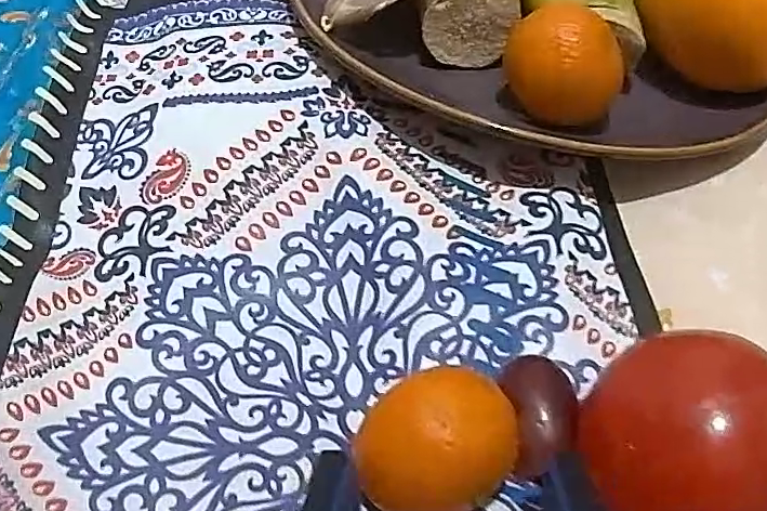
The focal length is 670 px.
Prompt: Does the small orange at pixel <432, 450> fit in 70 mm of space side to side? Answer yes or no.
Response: Yes.

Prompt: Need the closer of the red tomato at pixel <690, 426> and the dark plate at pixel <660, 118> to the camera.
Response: The red tomato, by the look of it.

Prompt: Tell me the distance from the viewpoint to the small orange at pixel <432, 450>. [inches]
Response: Close to 4.8 in.

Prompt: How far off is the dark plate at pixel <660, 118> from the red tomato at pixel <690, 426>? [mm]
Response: The distance is about 128 mm.

